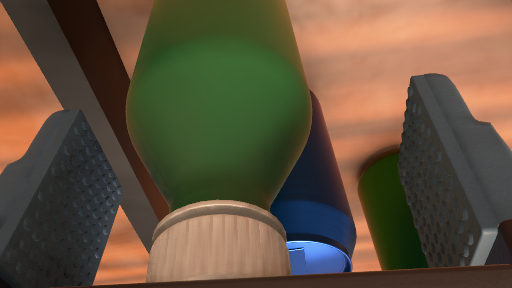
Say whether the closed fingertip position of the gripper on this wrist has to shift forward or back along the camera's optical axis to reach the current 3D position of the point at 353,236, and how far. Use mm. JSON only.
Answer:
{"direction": "forward", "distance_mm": 56}

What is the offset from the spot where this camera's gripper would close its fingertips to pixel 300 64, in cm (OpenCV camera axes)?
(1.6, -2.3, -0.7)

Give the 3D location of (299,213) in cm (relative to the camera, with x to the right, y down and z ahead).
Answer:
(1.8, 2.9, 17.3)

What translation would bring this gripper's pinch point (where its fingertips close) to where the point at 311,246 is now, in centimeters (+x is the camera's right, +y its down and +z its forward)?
(2.6, 4.4, 4.4)

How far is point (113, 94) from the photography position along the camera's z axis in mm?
223

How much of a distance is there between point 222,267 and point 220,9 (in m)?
0.076

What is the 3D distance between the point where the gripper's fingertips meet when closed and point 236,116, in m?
0.033

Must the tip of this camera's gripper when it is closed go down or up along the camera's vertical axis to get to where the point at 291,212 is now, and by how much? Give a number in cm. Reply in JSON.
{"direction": "down", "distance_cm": 3.0}

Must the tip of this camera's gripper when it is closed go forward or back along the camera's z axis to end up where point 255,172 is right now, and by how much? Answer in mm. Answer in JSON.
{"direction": "back", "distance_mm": 35}

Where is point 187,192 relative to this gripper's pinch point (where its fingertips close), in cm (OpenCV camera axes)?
(-1.3, 1.2, -4.0)

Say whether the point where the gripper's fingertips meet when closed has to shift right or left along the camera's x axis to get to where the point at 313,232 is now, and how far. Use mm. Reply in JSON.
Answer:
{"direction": "right", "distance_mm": 26}

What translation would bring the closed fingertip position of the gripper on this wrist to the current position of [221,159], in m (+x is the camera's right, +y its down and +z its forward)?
(-0.005, 0.005, -0.037)

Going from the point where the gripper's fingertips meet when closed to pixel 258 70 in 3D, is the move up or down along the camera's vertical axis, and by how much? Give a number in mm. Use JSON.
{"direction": "up", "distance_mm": 17}

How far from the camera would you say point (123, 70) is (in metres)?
0.244

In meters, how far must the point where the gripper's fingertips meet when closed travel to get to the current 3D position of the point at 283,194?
0.053

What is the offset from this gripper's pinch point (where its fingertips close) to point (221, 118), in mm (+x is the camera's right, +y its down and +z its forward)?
(-6, -5, -33)

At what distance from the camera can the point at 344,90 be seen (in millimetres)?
268

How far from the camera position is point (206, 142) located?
0.315 ft

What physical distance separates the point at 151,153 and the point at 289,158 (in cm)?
3.6

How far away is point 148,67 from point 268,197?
0.153 feet
